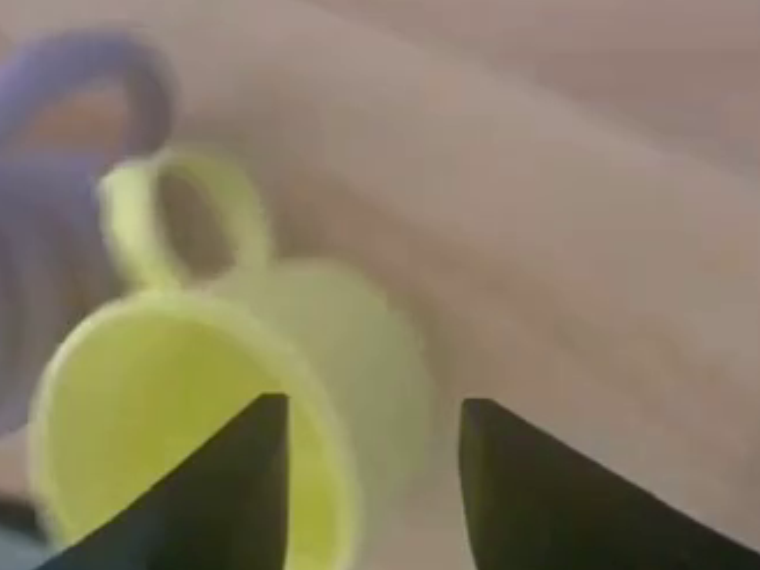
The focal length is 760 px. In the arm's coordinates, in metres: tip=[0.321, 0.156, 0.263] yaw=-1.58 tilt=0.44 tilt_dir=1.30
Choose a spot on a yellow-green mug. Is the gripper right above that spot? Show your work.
Yellow-green mug: at (110, 408)
Spot straight below the gripper: (527, 260)
Offset right in the picture ≈ -0.092 m
Offset up in the picture ≈ -0.033 m
Picture right, in the arm's axes = (cos(yaw), sin(yaw)) = (cos(-1.58), sin(-1.58)) = (-0.009, -1.000)
Picture up, in the arm's axes = (-sin(yaw), cos(yaw)) = (1.000, -0.009)
Move = offset right * picture right + offset up * picture up = -0.092 * (-0.009, -1.000) + (-0.033) * (1.000, -0.009) = (-0.032, 0.092) m
New position = tip + move = (0.321, 0.156) + (-0.032, 0.092) = (0.289, 0.248) m
Length of the move = sqrt((-0.032)^2 + 0.092^2) = 0.097 m
Lined up (within 0.02 m)? 0.097 >= 0.02, so no
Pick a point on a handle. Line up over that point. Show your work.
Handle: at (72, 61)
Spot straight below the gripper: (527, 260)
Offset right in the picture ≈ -0.100 m
Offset up in the picture ≈ 0.055 m
Picture right, in the arm's axes = (cos(yaw), sin(yaw)) = (cos(-1.58), sin(-1.58)) = (-0.009, -1.000)
Picture up, in the arm's axes = (-sin(yaw), cos(yaw)) = (1.000, -0.009)
Move = offset right * picture right + offset up * picture up = -0.100 * (-0.009, -1.000) + 0.055 * (1.000, -0.009) = (0.056, 0.100) m
New position = tip + move = (0.321, 0.156) + (0.056, 0.100) = (0.377, 0.256) m
Length of the move = sqrt(0.056^2 + 0.100^2) = 0.115 m
Already lined up (within 0.02 m)? 0.115 >= 0.02, so no
